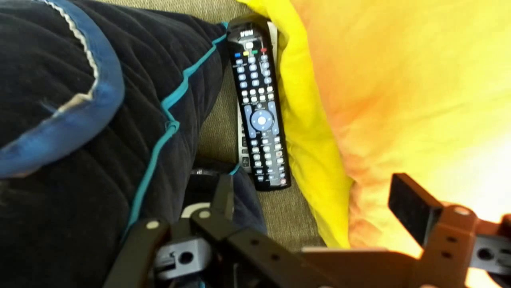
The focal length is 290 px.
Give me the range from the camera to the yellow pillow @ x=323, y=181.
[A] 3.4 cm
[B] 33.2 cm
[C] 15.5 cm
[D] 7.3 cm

B

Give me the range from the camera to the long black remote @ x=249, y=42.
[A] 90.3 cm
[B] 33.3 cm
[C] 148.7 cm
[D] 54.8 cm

B

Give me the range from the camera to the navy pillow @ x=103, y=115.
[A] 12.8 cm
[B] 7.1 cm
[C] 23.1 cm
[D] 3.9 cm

A

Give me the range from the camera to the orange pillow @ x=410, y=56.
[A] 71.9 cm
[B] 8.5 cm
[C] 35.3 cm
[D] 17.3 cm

D

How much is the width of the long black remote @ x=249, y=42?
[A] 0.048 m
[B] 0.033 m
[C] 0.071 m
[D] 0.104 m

A

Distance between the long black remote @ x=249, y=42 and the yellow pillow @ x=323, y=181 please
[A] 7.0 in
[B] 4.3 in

A

